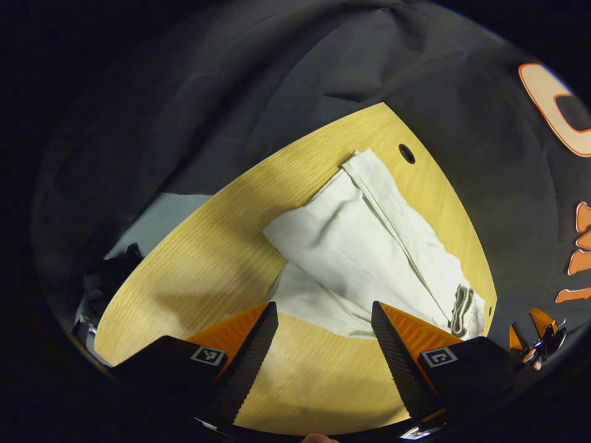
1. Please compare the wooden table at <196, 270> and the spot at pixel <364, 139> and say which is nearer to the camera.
wooden table at <196, 270>
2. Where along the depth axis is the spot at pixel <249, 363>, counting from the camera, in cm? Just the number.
7
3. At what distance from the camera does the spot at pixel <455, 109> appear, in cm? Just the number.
27
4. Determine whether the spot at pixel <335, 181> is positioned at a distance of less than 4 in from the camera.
No.
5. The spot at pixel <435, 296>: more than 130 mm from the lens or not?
Yes.
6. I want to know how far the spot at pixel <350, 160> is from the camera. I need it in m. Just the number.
0.23
